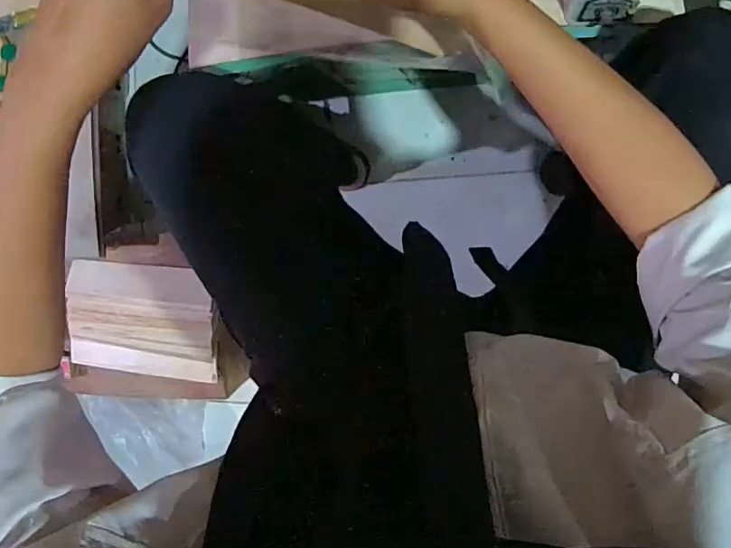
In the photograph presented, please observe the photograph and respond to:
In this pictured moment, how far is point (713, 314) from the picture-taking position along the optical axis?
0.787 ft

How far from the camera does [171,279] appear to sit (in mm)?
880

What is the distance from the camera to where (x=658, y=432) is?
20.0cm

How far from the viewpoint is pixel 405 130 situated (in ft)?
2.954

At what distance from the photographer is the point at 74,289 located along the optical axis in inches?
36.38

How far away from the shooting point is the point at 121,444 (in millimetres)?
946

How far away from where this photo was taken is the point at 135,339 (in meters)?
0.876

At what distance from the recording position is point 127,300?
2.934ft
